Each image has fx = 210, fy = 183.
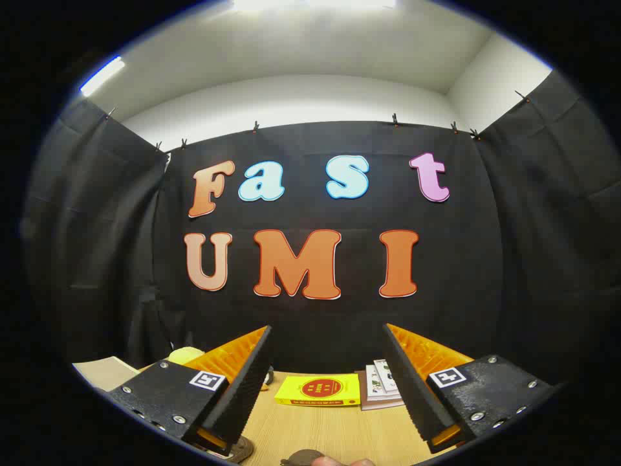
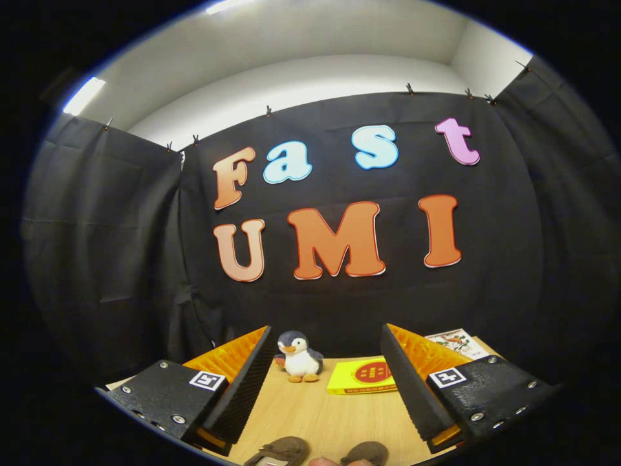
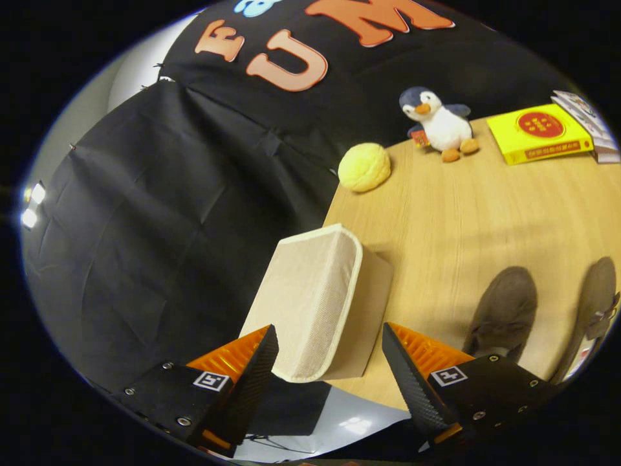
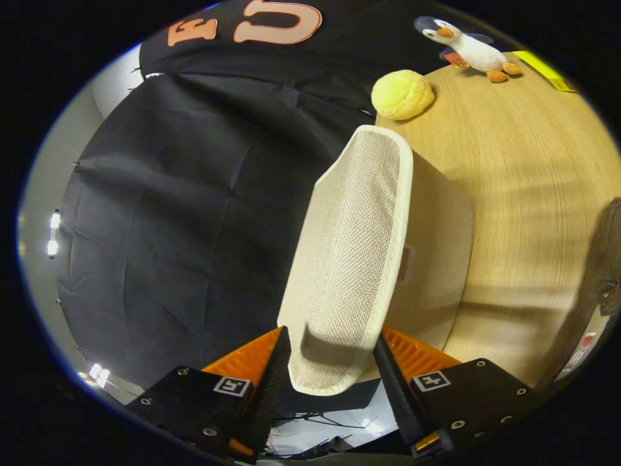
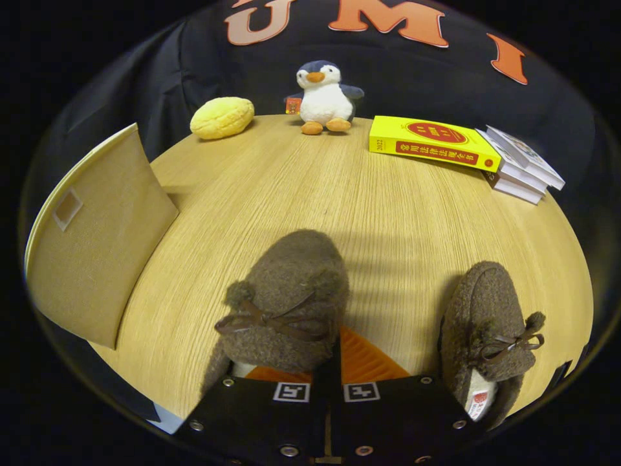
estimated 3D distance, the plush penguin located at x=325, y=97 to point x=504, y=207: 45.5 cm
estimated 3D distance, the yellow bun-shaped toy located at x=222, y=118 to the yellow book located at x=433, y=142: 47.6 cm
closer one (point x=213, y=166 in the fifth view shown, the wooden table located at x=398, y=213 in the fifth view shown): The wooden table located at x=398, y=213 in the fifth view shown
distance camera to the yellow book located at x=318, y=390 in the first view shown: 49.5 cm
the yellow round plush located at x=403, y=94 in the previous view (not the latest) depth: 35.7 cm
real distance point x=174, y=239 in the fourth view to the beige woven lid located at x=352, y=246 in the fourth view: 76.4 cm
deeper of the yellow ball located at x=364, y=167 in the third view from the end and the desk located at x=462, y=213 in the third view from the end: The yellow ball
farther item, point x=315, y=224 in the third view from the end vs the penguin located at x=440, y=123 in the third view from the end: Point x=315, y=224 in the third view from the end
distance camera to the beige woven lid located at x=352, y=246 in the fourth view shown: 12.8 cm
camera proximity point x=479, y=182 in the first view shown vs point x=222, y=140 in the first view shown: Point x=479, y=182 in the first view shown
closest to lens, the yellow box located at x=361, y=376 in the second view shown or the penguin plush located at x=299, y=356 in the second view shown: The yellow box
